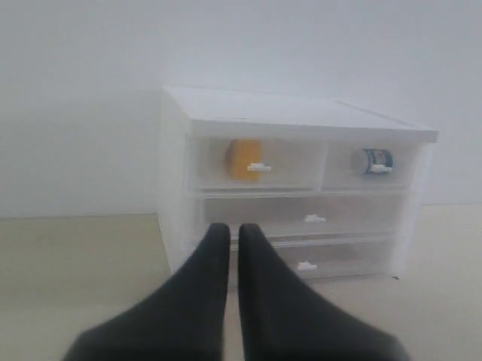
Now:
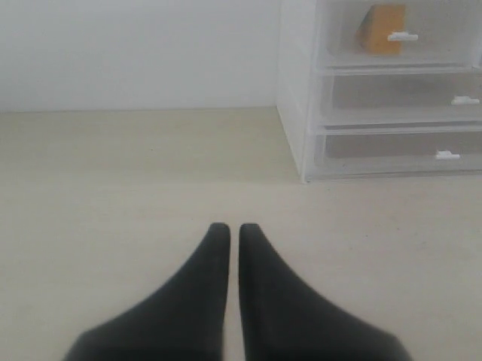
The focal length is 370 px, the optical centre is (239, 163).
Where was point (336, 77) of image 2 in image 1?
[206, 199]
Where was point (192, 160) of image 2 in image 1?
[55, 280]
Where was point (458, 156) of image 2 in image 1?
[315, 266]
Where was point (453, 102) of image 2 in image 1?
[305, 220]
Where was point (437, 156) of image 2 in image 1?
[299, 267]
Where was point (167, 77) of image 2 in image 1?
[36, 184]
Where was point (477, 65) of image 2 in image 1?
[320, 190]
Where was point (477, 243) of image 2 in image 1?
hidden
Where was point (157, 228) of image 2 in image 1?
out of view
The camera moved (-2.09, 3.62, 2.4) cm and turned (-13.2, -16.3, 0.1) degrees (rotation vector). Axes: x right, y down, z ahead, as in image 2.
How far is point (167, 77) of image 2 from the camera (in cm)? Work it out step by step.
Same point in image 1: (36, 184)
Lens distortion: small
Corrected for the turn = (36, 184) rotated by (13.2, 16.3, -0.1) degrees = (156, 100)
Disparity in y = 100 - 77 = 23 px
Pixels from centre = 100 - 163 = -63 px
Depth = (focal length * move down - pixels from centre * move ahead) / disparity = (370 * 3.62 - (-63) * 2.4) / 23 = (1339.4 - (-151.2)) / 23 = 1490.6 / 23 = 64.8 cm
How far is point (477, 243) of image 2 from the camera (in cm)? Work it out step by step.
Same point in image 1: hidden, so can't triangulate
Depth ≈ 38.6 cm
